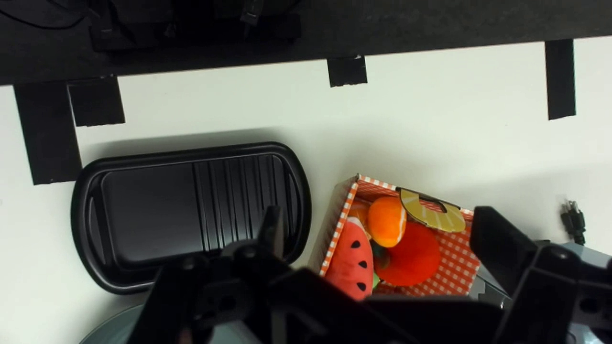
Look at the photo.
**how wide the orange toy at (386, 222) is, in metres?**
0.042

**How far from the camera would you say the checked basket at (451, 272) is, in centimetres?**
40.8

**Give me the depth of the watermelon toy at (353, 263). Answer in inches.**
14.1

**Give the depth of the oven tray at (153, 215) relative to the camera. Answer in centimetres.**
41.4

